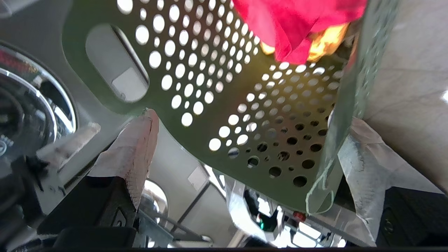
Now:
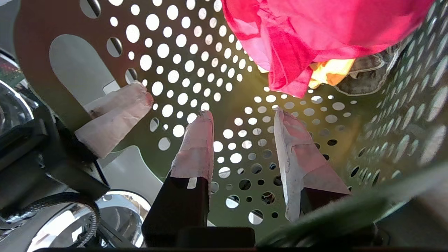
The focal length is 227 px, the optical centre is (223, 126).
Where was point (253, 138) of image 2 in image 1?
[265, 109]
